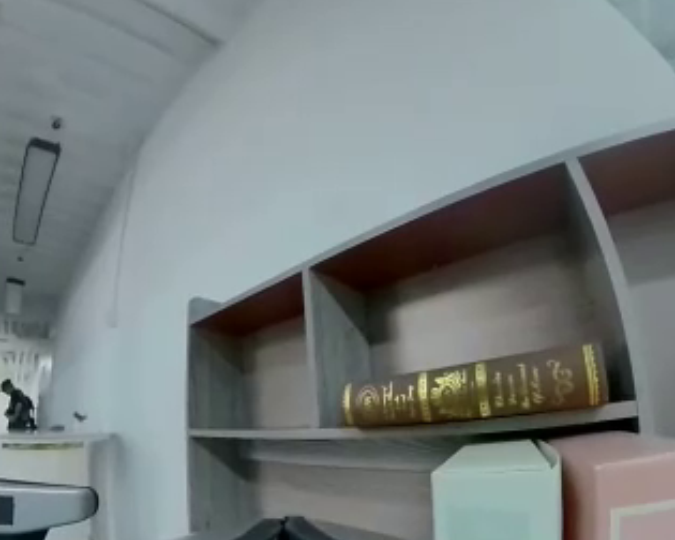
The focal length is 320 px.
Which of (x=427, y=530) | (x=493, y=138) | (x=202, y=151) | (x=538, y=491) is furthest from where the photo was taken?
(x=202, y=151)

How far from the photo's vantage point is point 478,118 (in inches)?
19.38

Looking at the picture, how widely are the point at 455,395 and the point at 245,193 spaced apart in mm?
751

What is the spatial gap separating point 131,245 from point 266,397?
1.290 meters

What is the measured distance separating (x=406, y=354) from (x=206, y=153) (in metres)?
1.014

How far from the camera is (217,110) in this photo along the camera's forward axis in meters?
1.169

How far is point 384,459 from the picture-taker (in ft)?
1.263

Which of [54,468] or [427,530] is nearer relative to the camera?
[427,530]

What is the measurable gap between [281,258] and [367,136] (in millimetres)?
287

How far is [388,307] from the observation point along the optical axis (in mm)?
482

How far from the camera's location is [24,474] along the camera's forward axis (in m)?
0.540

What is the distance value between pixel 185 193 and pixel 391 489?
3.739 ft

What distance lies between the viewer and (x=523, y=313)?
1.214ft

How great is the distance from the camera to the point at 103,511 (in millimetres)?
981

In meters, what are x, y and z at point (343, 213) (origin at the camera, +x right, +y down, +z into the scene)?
(0.012, -0.102, 0.599)

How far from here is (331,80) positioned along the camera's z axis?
2.483 feet

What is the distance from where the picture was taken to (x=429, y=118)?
1.800 feet

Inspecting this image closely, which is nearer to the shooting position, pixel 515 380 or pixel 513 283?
pixel 515 380

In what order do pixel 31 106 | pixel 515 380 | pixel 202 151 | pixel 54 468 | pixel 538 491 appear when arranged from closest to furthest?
1. pixel 538 491
2. pixel 515 380
3. pixel 54 468
4. pixel 202 151
5. pixel 31 106

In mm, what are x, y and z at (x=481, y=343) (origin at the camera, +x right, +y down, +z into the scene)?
(179, 84, 386)

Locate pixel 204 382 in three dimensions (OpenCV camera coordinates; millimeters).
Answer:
(-250, 205, 547)

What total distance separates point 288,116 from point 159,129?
131.3 cm

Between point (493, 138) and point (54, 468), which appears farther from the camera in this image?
point (54, 468)
